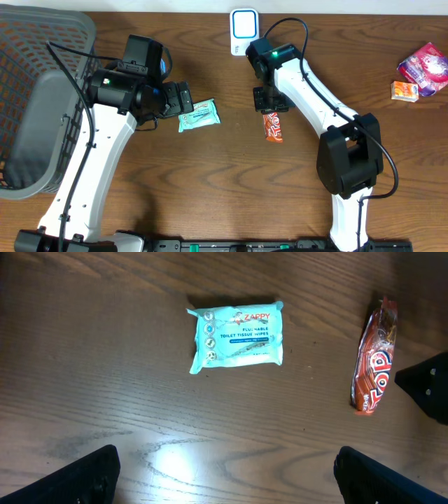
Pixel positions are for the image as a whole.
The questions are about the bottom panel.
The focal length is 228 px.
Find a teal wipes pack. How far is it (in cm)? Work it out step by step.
Pixel: (236, 335)
Endpoints: (195, 341), (282, 333)
Size in the image = √((282 − 195)² + (341 − 333)²) = 87 px
Actual size ≈ 11.0 cm
Depth = focal length × actual size / size in the image = 228 × 11.0 / 87 = 28.8 cm
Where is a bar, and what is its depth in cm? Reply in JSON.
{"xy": [376, 357], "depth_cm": 33.5}
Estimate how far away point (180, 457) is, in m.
0.32
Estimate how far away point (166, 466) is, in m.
0.32
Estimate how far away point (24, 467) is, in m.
0.28
